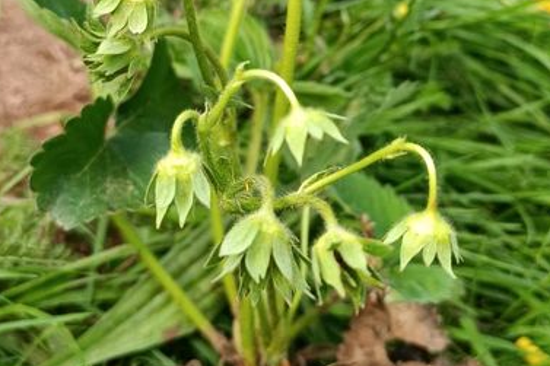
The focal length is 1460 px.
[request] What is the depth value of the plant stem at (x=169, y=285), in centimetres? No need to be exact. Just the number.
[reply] 51
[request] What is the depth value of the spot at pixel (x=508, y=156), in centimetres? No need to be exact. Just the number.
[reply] 60
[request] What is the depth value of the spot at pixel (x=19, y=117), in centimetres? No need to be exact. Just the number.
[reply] 60
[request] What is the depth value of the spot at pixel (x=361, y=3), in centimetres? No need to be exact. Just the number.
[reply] 63
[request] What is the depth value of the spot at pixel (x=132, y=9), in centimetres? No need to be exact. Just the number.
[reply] 40
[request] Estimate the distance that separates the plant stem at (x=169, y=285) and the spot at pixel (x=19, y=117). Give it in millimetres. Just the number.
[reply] 120
